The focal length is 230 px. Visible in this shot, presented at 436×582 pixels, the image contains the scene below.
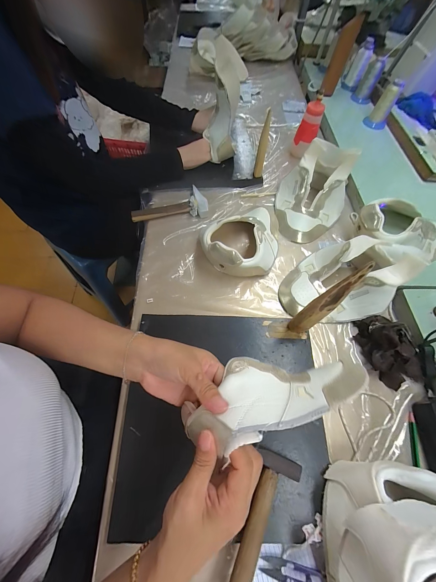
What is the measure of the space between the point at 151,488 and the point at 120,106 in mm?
898

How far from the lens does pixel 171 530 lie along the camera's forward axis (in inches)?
7.48

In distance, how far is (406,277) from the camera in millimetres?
412

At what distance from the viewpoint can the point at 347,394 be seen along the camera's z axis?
24.4 centimetres

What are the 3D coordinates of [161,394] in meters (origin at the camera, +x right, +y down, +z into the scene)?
(-0.066, 0.122, 0.269)

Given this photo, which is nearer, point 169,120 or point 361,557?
point 361,557

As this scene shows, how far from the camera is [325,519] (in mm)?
298

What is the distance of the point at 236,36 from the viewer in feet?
2.968

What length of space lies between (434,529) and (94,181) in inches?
30.70

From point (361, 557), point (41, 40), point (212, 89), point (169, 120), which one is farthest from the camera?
point (212, 89)

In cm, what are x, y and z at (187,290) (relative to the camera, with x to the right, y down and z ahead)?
(-6.2, 0.0, 47.0)

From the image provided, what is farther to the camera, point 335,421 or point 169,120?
point 169,120

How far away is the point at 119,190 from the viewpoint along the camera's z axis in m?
0.585

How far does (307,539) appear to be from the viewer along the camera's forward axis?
0.959 feet

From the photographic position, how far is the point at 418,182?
0.940 m

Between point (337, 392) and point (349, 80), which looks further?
point (349, 80)

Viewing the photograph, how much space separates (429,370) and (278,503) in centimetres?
33.1

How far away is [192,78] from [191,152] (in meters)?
0.565

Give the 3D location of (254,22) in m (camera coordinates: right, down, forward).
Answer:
(0.143, -1.042, 0.892)

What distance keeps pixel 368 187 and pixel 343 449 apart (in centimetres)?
120.3

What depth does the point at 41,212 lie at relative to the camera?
0.596 m

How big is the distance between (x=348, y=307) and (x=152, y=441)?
1.486ft

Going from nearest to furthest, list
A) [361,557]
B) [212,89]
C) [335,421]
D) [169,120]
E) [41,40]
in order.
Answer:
[361,557] → [335,421] → [41,40] → [169,120] → [212,89]
